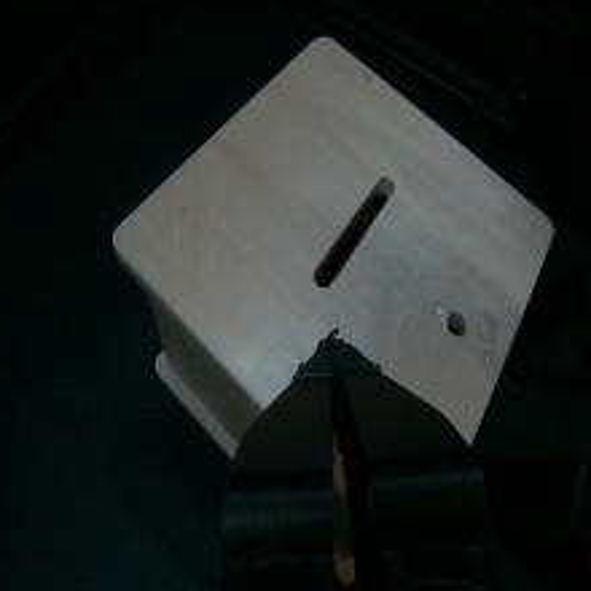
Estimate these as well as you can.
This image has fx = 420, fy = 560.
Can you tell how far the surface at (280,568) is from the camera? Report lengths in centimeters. around 7.0 centimeters
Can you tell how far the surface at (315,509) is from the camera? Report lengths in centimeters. around 7.1 centimeters
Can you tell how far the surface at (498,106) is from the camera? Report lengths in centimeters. around 38.0 centimeters
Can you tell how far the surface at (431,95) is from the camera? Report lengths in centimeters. around 39.1 centimeters
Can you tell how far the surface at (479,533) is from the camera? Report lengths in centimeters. around 7.1 centimeters
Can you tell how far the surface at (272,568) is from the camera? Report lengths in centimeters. around 7.0 centimeters
